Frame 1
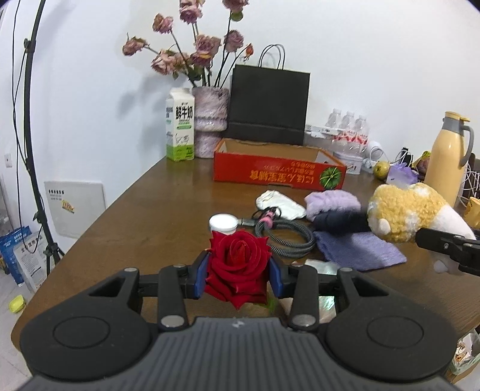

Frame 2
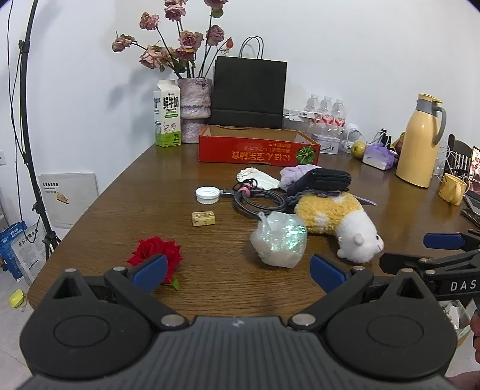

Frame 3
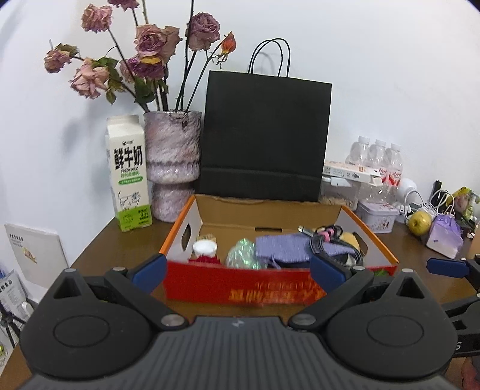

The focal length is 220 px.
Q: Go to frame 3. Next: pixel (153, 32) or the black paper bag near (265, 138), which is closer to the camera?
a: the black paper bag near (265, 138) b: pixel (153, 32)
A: b: pixel (153, 32)
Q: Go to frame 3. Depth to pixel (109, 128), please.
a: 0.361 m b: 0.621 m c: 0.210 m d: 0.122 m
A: a: 0.361 m
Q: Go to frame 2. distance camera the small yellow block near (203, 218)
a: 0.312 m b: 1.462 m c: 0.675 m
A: a: 0.312 m
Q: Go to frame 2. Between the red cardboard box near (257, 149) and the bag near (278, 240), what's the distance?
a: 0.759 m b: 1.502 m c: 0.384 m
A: c: 0.384 m
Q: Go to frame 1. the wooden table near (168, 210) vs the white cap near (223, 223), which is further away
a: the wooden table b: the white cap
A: a: the wooden table
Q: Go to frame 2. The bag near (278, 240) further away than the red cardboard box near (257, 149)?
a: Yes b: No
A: b: No
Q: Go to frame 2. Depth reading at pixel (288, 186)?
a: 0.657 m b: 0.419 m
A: b: 0.419 m
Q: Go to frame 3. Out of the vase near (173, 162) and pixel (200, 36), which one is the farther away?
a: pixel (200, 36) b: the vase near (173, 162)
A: b: the vase near (173, 162)
